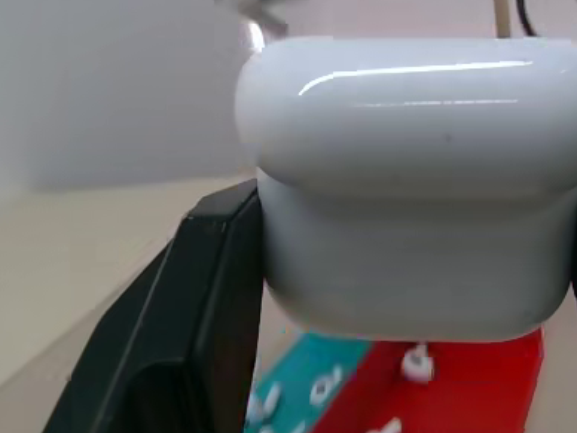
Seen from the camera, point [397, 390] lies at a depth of 31.4 cm.
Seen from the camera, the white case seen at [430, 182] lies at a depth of 7.5 cm.
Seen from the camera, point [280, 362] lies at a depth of 35.5 cm.
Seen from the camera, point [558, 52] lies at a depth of 7.0 cm.
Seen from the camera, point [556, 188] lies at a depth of 7.3 cm.
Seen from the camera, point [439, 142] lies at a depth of 7.1 cm.
